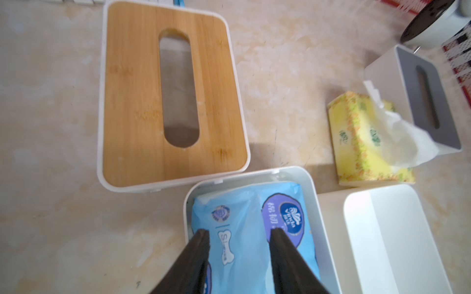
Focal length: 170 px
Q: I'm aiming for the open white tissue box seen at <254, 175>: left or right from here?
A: Right.
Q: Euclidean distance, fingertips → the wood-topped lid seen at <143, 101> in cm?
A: 12.7 centimeters.
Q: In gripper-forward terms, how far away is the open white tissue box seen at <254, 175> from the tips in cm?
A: 6.2 centimeters.
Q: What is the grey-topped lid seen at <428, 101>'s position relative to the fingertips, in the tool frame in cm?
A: 33.1 centimeters to the right, then 2.2 centimeters up, then 22.4 centimeters forward.
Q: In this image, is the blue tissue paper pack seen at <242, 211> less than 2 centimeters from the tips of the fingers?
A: No.
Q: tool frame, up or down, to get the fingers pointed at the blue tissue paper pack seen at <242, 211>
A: Down.
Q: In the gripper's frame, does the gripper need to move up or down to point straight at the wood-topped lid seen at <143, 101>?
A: Up.
